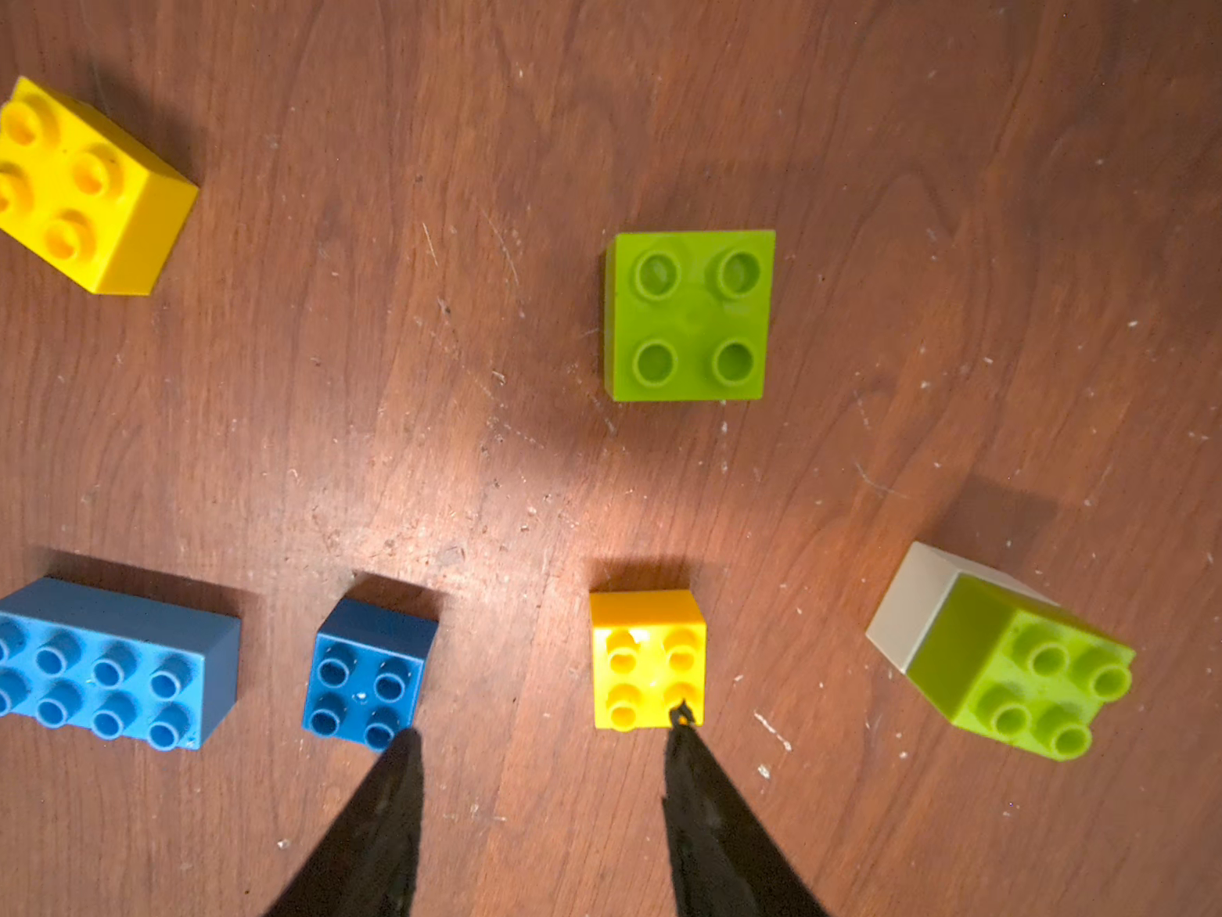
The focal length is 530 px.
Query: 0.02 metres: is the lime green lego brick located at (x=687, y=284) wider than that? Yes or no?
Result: Yes.
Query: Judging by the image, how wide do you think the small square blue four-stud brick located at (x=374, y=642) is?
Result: Approx. 0.03 metres.
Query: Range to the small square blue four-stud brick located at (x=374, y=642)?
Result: Approx. 0.15 metres.
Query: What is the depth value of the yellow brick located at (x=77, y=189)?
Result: Approx. 0.12 metres.
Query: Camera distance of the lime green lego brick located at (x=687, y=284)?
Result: Approx. 0.10 metres.
